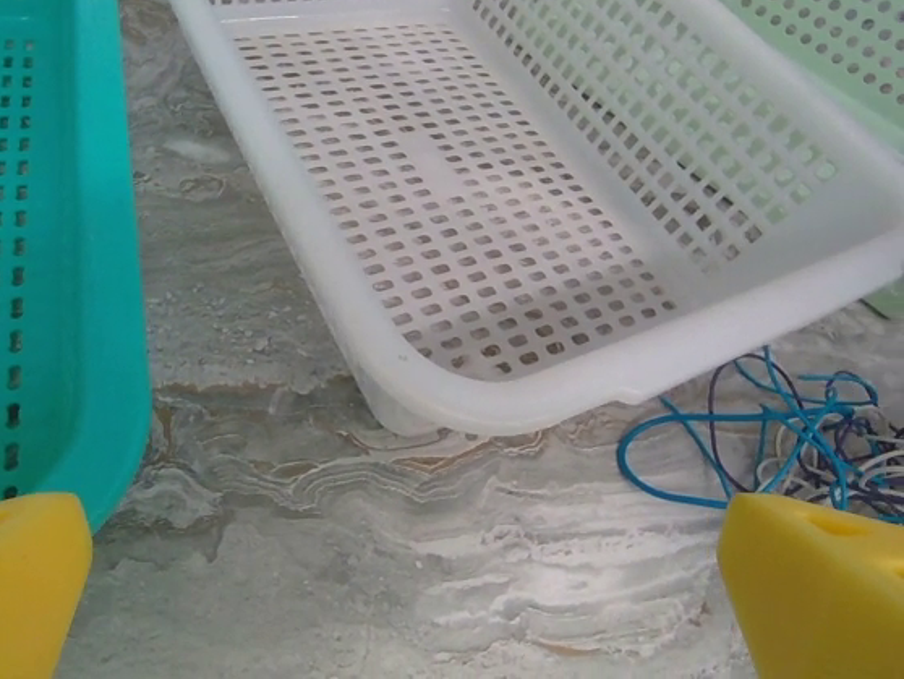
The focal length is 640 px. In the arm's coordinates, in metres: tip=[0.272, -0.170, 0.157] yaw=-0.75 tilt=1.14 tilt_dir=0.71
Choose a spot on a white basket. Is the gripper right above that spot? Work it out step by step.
White basket: pixel (556, 192)
Spot straight below the gripper: (296, 675)
Gap right in the picture ≈ 0.120 m
Gap up in the picture ≈ 0.239 m
Picture right, in the arm's axes = (cos(yaw), sin(yaw)) = (cos(-0.75), sin(-0.75)) = (0.732, -0.682)
Picture up, in the arm's axes = (-sin(yaw), cos(yaw)) = (0.682, 0.732)
Move = gap right * picture right + gap up * picture up = 0.120 * (0.732, -0.682) + 0.239 * (0.682, 0.732) = (0.251, 0.093) m
Goal = tip + move = (0.272, -0.170) + (0.251, 0.093) = (0.523, -0.077) m
Length of the move = sqrt(0.251^2 + 0.093^2) = 0.268 m
Lined up (within 0.02 m)? 0.268 >= 0.02, so no
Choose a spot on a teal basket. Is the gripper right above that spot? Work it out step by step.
Teal basket: pixel (8, 388)
Spot straight below the gripper: (296, 675)
Gap right in the picture ≈ -0.114 m
Gap up in the picture ≈ 0.083 m
Picture right, in the arm's axes = (cos(yaw), sin(yaw)) = (cos(-0.75), sin(-0.75)) = (0.732, -0.682)
Picture up, in the arm's axes = (-sin(yaw), cos(yaw)) = (0.682, 0.732)
Move = gap right * picture right + gap up * picture up = -0.114 * (0.732, -0.682) + 0.083 * (0.682, 0.732) = (-0.027, 0.139) m
Goal = tip + move = (0.272, -0.170) + (-0.027, 0.139) = (0.245, -0.031) m
Length of the move = sqrt((-0.027)^2 + 0.139^2) = 0.142 m
Lined up (within 0.02 m)? 0.142 >= 0.02, so no
